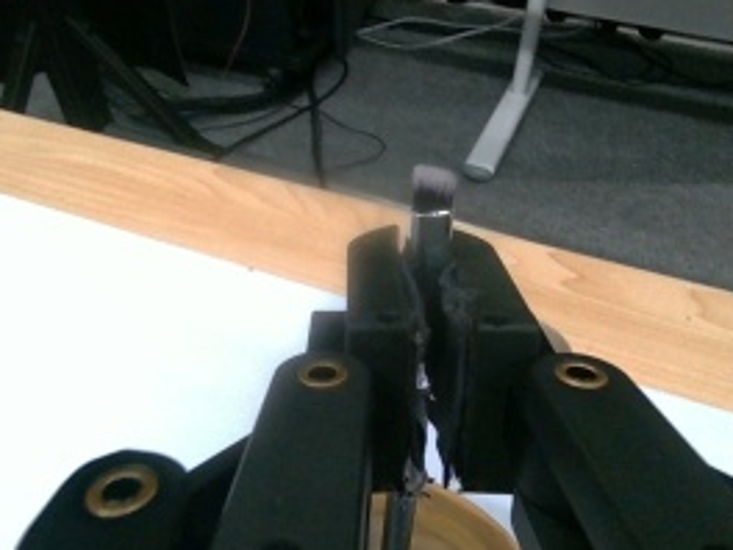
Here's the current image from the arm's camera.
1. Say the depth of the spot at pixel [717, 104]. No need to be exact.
162 cm or so.
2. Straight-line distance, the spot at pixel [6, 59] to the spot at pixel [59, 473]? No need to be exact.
Straight line: 140 cm.
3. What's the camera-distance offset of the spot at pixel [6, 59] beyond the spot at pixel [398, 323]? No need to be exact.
Estimated 125 cm.
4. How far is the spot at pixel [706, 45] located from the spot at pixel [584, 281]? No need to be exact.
Roughly 186 cm.
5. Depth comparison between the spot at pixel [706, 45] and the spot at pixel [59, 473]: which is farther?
Probably the spot at pixel [706, 45].
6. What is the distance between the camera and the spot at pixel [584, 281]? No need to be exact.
35 cm.
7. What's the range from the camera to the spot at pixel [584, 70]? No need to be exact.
Its depth is about 173 cm.
